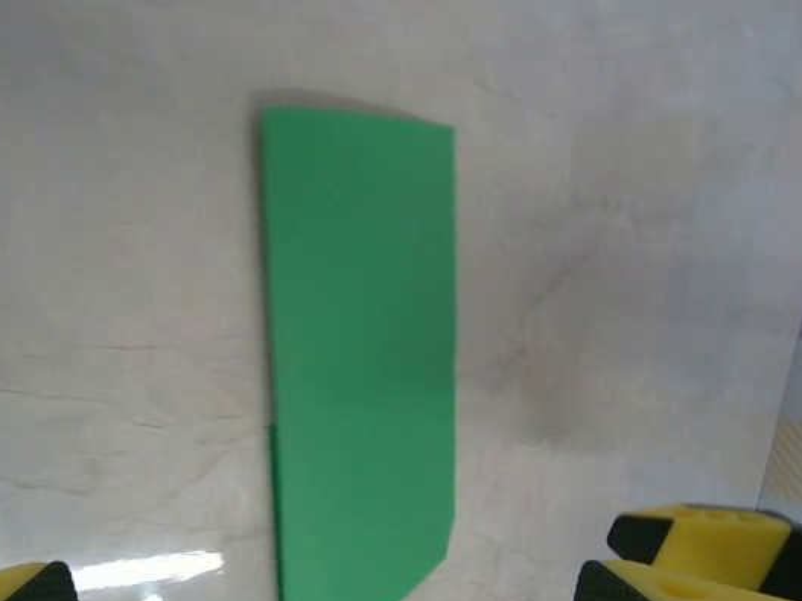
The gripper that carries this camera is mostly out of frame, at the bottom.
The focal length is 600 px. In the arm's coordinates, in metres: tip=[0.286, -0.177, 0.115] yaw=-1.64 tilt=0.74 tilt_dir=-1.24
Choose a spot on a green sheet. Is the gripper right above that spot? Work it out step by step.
Green sheet: at (359, 206)
Spot straight below the gripper: (96, 445)
Error right in the image: about 0.095 m
Error up in the image: about 0.069 m
Image right, in the arm's axes = (cos(yaw), sin(yaw)) = (cos(-1.64), sin(-1.64)) = (-0.069, -0.998)
Image up, in the arm's axes = (-sin(yaw), cos(yaw)) = (0.998, -0.069)
Move = error right * image right + error up * image up = 0.095 * (-0.069, -0.998) + 0.069 * (0.998, -0.069) = (0.062, -0.100) m
New position = tip + move = (0.286, -0.177) + (0.062, -0.100) = (0.348, -0.277) m
Distance to move = sqrt(0.062^2 + (-0.100)^2) = 0.118 m
Lined up (within 0.02 m)? 0.118 >= 0.02, so no
